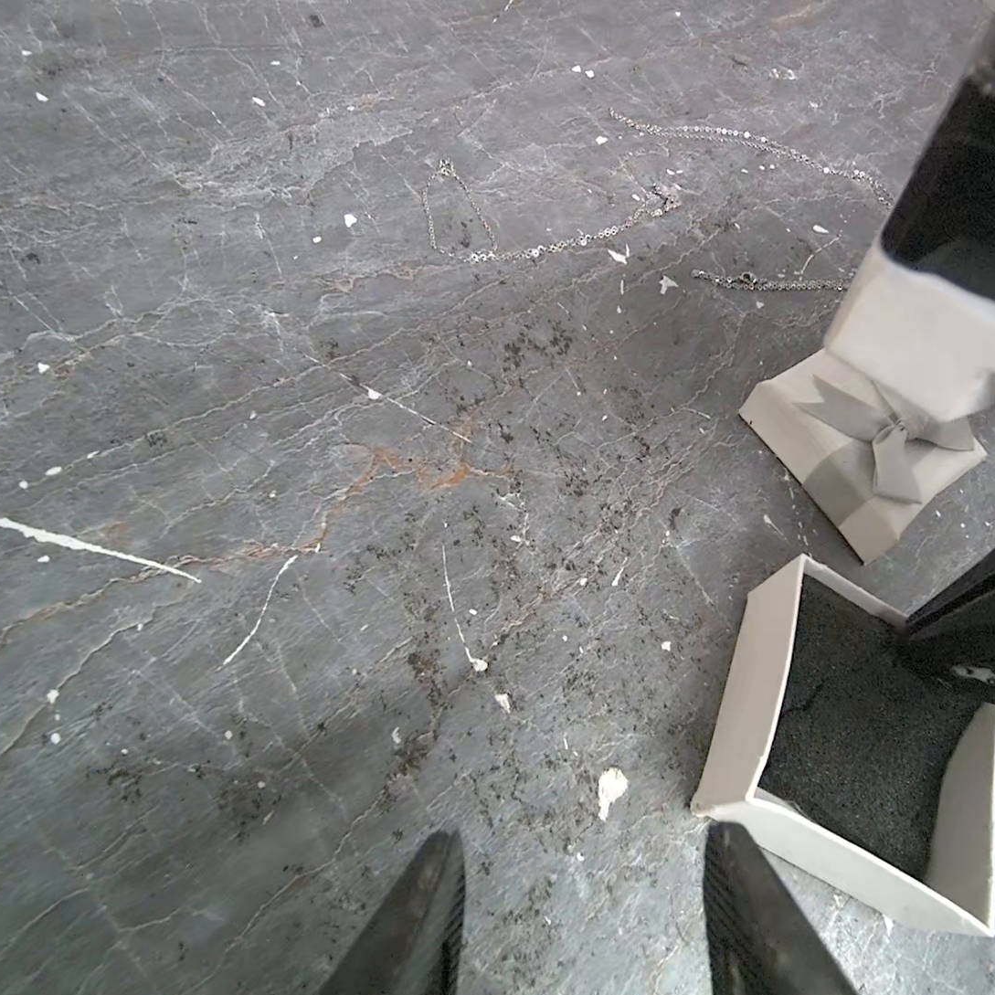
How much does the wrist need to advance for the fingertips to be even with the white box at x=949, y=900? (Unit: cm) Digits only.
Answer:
4
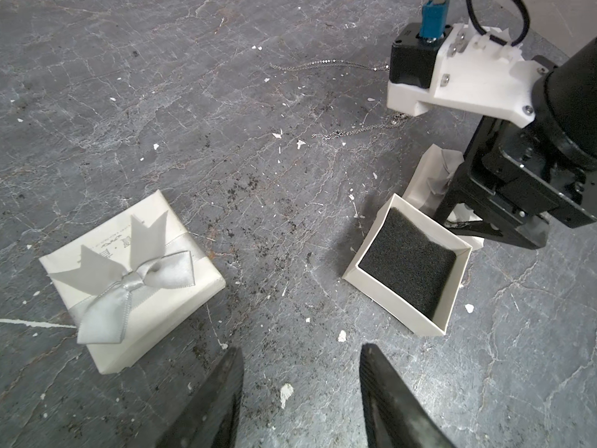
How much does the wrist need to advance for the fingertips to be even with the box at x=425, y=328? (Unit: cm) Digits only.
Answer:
7
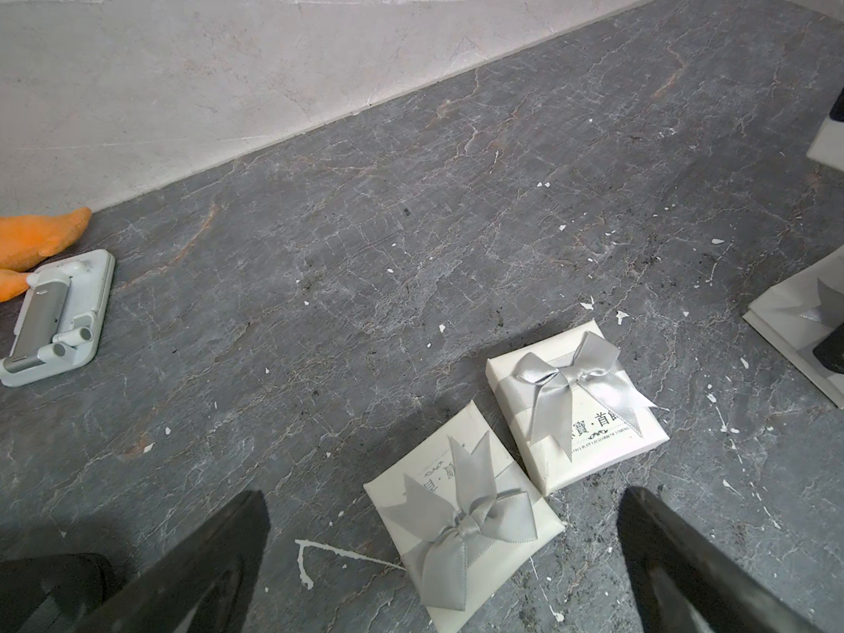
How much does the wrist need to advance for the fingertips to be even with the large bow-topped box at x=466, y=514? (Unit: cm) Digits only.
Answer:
5
